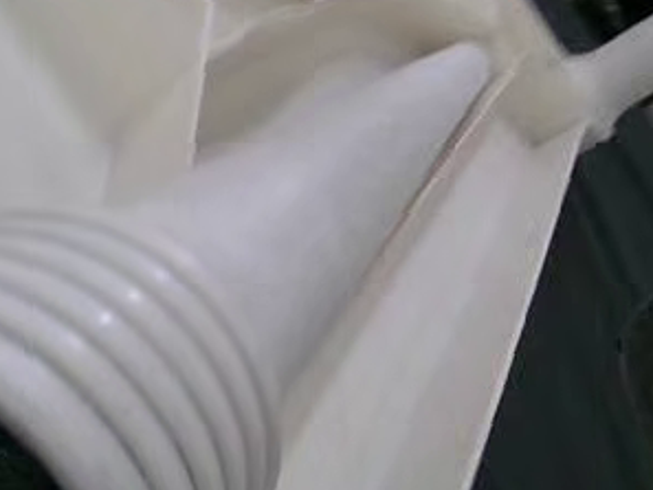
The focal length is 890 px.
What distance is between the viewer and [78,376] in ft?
0.206

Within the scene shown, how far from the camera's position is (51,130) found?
7.81 inches

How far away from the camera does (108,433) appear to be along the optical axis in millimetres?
63

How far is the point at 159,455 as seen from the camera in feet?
0.212

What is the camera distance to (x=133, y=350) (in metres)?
0.066

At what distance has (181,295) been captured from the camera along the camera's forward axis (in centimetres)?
7.3

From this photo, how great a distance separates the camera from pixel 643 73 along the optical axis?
0.492 meters

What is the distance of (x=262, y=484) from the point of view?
8.0 cm

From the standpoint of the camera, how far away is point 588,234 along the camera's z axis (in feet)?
1.695

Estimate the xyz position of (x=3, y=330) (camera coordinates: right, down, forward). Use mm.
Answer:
(-23, 6, 63)
